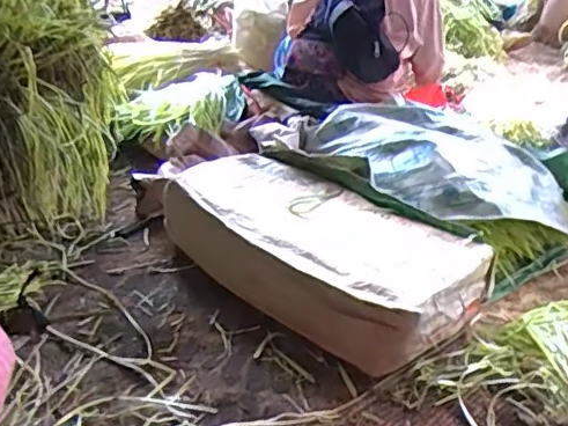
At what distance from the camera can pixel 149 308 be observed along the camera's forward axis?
1327mm

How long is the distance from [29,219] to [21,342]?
38.3 centimetres

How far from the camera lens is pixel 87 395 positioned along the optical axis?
1.098m

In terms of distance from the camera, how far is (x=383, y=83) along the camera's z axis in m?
2.007

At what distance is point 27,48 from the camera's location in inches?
51.30

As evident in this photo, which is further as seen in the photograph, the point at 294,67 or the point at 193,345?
the point at 294,67

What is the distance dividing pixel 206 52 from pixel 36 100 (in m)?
1.099

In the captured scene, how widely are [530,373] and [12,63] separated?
1.159m

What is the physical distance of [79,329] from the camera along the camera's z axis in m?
1.245

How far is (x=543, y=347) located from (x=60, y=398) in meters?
0.846

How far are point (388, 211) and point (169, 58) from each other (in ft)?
3.709

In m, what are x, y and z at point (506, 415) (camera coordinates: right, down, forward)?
(0.372, 0.338, 1.091)

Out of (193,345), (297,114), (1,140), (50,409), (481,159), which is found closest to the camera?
(50,409)

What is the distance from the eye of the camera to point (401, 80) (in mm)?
2069

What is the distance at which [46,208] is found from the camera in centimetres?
149.3

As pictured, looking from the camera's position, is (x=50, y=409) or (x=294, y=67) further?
(x=294, y=67)

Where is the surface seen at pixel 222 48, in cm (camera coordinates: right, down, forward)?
(-22.9, -61.5, 242.4)

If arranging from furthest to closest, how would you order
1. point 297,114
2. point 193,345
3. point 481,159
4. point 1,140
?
point 297,114
point 481,159
point 1,140
point 193,345

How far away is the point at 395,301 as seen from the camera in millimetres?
1120

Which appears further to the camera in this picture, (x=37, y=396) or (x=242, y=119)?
(x=242, y=119)

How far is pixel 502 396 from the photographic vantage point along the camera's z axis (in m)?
1.119

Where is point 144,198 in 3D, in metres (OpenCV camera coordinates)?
(-0.350, -0.036, 1.623)

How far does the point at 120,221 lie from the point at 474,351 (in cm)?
88.9
